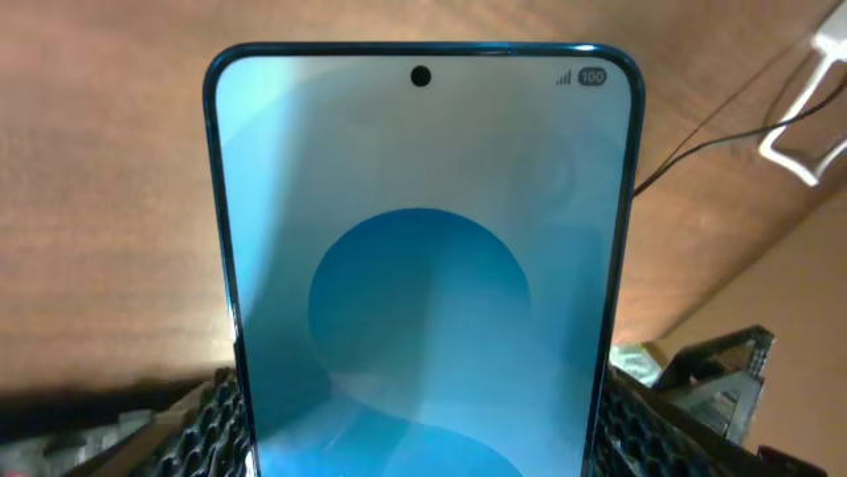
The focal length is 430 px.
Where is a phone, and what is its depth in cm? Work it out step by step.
Location: (425, 160)
Edges: (224, 259), (621, 259)
Apparent size = 621 - 224 = 397 px
Physical size: about 7.4 cm
Distance from the camera = focal length * physical size / apparent size = 430 * 7.4 / 397 = 8.0 cm
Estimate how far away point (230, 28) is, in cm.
18.7
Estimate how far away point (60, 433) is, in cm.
28.3
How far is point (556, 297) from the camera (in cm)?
8.2
